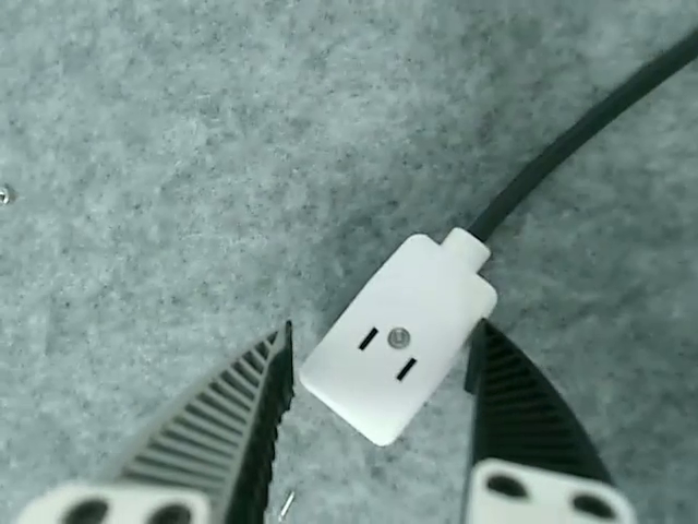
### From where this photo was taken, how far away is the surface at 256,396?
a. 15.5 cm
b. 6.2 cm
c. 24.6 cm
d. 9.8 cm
d.

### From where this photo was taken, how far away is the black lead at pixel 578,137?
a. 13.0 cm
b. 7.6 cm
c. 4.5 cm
a.

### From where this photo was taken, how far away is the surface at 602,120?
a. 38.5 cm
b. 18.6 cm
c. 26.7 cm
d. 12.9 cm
d.

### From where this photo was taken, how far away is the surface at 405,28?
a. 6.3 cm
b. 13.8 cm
b.

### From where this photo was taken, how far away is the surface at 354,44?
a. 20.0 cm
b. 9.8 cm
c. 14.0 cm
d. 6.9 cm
c.

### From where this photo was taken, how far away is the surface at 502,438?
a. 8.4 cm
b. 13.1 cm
a.

